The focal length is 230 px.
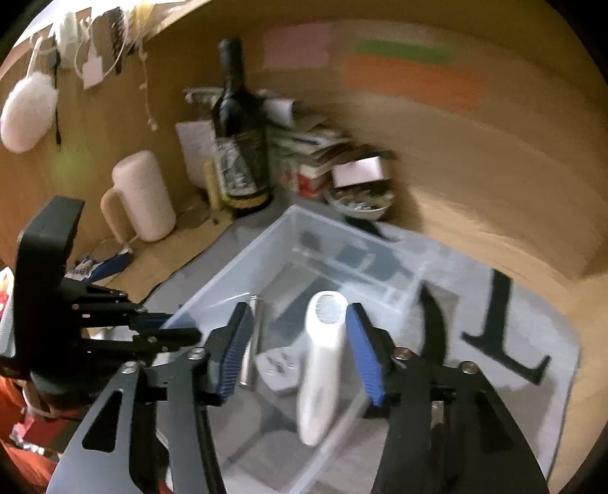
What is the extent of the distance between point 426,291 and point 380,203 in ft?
0.480

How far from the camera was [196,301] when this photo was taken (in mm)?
187

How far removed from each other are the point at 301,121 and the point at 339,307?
0.303m

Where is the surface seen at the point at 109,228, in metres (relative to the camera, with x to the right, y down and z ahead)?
(-0.341, -0.042, 0.323)

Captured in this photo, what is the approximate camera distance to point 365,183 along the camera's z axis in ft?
1.141

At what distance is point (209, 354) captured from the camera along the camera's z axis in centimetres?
7.8

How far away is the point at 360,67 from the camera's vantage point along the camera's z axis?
0.273 metres

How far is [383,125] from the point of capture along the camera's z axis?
0.318 meters

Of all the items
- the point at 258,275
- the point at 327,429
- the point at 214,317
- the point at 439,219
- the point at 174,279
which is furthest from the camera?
the point at 439,219

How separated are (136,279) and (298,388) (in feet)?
0.982

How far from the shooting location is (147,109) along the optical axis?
0.288m

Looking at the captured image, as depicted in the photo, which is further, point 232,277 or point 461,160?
point 461,160

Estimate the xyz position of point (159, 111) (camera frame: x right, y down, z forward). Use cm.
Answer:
(-24.7, -25.0, 30.9)

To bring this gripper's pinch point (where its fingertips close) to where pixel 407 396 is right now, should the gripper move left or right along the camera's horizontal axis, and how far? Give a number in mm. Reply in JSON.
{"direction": "right", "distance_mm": 32}

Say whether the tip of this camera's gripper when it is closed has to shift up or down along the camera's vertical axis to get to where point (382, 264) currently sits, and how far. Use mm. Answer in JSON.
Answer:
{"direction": "up", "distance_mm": 24}

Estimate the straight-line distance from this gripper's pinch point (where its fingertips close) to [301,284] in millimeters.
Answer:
154

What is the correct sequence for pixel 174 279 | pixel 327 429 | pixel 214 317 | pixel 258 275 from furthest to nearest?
pixel 174 279 → pixel 258 275 → pixel 214 317 → pixel 327 429

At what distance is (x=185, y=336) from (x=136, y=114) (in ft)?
1.214

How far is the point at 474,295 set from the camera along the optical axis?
25.0 centimetres

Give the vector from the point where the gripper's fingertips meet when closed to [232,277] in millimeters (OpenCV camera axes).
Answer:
(-64, -13, 90)

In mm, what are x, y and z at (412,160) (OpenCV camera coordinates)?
(185, -147, 324)

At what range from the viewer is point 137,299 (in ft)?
0.929

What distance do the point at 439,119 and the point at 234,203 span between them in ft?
1.094

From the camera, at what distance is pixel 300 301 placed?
266mm

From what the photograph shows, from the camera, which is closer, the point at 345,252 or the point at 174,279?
the point at 345,252

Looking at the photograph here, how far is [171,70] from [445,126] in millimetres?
465

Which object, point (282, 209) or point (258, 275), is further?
point (282, 209)
